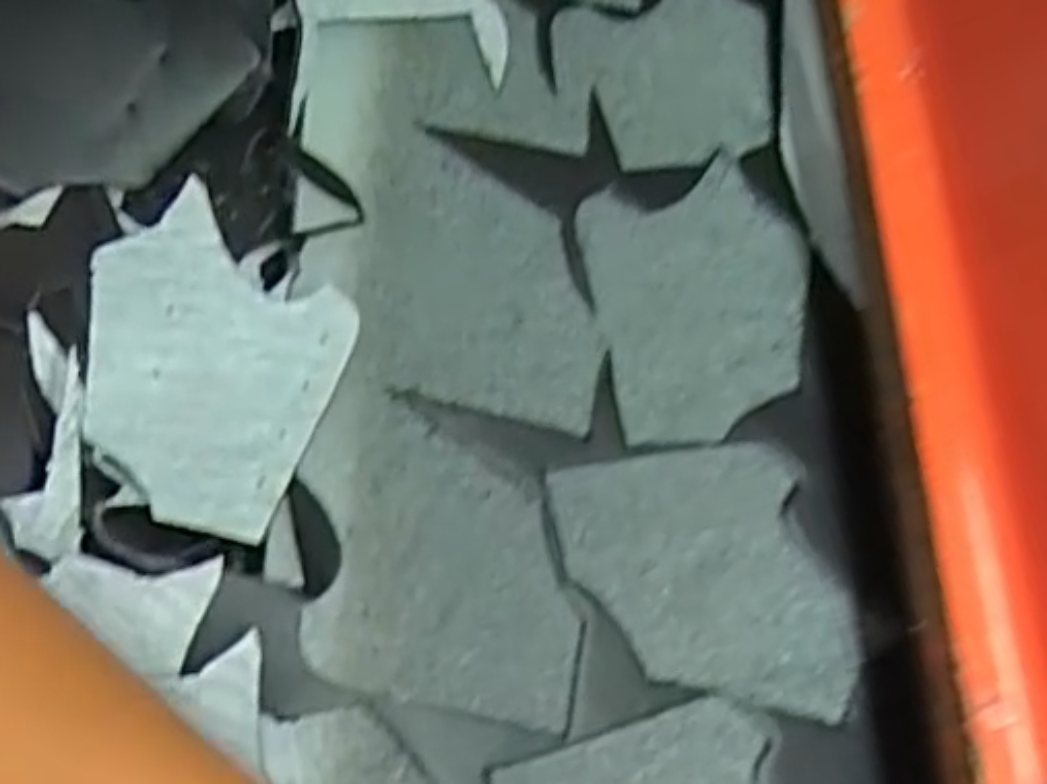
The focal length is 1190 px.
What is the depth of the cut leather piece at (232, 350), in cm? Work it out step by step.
Edges: (193, 178), (257, 543)
Real size: about 14.0 cm
Size in pixels = sqrt((257 - 193)^2 + (543 - 178)^2) = 371 px
Depth = focal length * real size / size in pixels = 1190 * 14.0 / 371 = 44.9 cm
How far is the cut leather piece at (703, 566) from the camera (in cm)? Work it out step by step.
Edges: (570, 578), (839, 580)
Real size: about 10.4 cm
Size in pixels = sqrt((839 - 570)^2 + (580 - 578)^2) = 269 px
Depth = focal length * real size / size in pixels = 1190 * 10.4 / 269 = 46.0 cm
